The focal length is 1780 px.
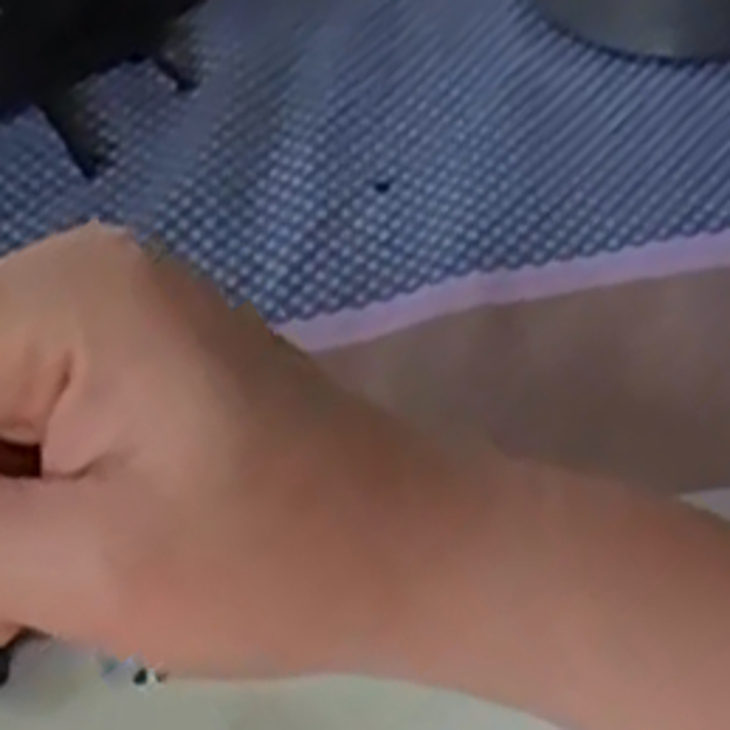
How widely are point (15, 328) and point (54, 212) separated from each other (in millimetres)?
237

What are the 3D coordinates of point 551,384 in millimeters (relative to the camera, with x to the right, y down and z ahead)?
(44, 5, 418)

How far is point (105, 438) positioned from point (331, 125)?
0.881 ft

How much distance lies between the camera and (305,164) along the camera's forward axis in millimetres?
492

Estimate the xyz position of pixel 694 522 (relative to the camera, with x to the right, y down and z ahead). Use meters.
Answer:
(0.053, 0.025, 0.284)

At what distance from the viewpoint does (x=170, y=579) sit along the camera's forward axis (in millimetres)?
245

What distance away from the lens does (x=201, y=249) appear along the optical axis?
47.0 cm

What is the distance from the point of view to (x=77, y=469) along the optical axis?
0.254 meters

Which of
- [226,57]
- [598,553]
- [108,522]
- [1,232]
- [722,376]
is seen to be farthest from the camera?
[226,57]

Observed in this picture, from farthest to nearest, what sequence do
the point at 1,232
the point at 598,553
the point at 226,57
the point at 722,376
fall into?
1. the point at 226,57
2. the point at 1,232
3. the point at 722,376
4. the point at 598,553

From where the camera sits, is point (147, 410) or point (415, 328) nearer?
point (147, 410)

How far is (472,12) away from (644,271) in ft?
0.437

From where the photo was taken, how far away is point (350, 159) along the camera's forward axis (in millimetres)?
495

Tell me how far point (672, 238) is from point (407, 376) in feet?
0.276

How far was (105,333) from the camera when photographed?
9.85 inches

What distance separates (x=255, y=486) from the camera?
247 mm

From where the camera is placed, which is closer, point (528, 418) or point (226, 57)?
point (528, 418)

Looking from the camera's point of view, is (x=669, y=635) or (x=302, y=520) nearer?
(x=302, y=520)

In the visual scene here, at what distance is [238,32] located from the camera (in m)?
0.538

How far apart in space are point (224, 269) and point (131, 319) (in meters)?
0.215

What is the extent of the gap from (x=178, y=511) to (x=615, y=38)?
0.326 metres

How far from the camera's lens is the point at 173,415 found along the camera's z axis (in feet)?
0.814

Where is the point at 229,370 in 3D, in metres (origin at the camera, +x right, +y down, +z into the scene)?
(-0.019, 0.001, 0.253)
